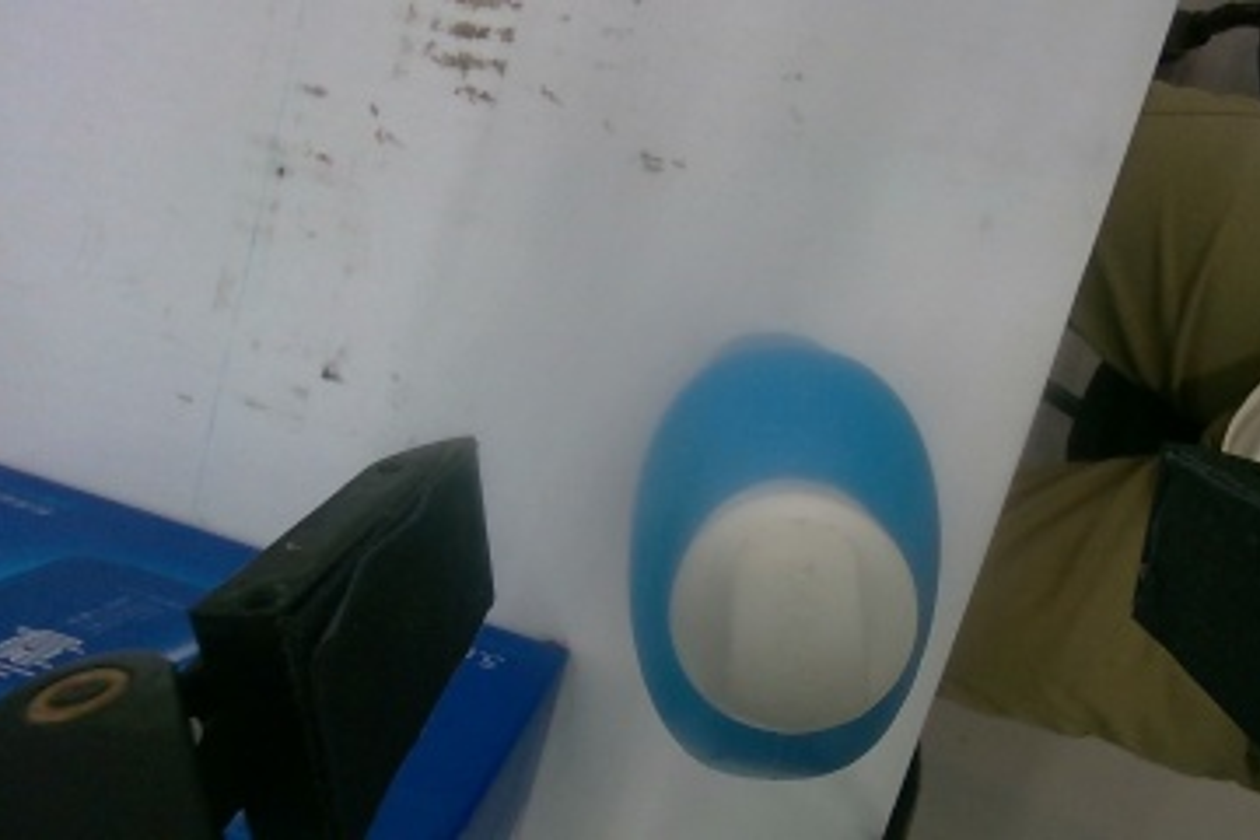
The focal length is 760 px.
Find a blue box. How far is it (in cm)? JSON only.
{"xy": [103, 568], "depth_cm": 24.3}
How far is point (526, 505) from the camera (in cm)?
29.0
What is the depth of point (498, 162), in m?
0.277
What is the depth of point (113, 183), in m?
0.280
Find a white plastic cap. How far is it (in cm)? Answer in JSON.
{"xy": [792, 586], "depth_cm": 9.5}
